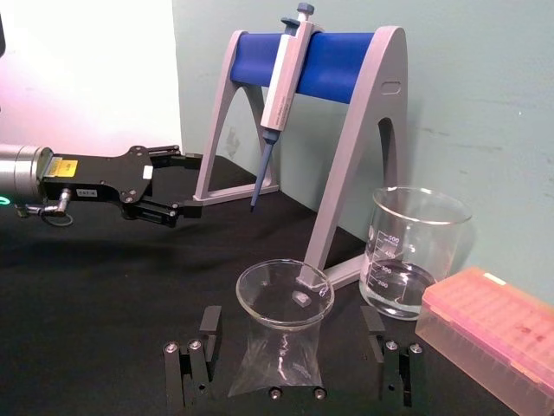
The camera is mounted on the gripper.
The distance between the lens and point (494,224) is 343mm.
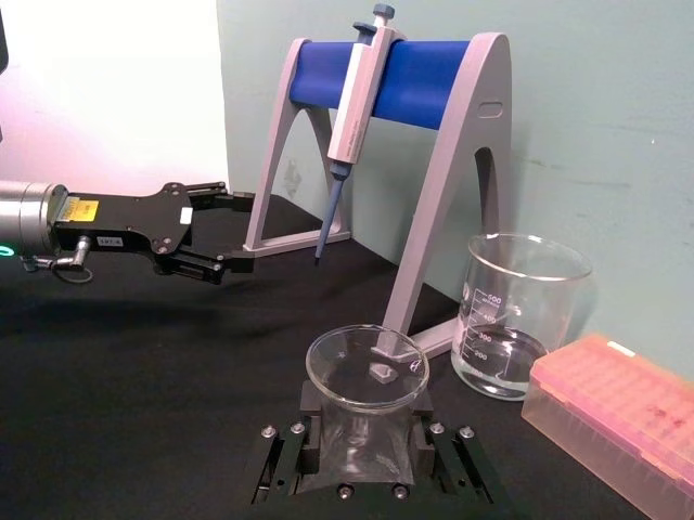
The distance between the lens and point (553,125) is 365mm.
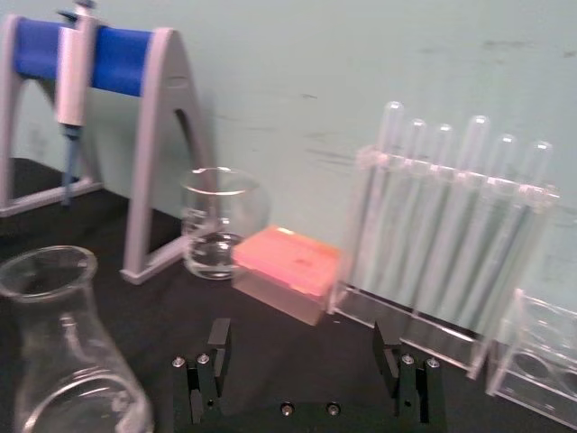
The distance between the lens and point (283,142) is 434mm.
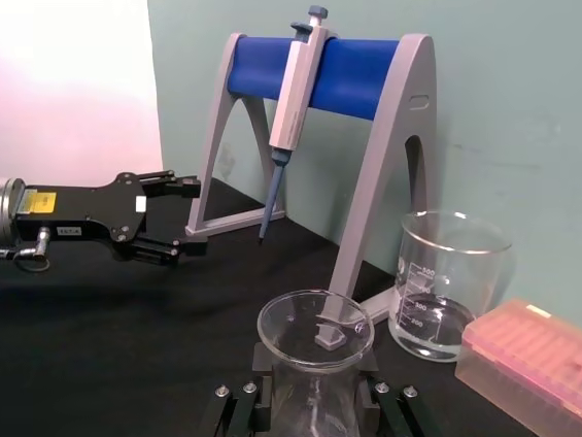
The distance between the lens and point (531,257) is 371mm.
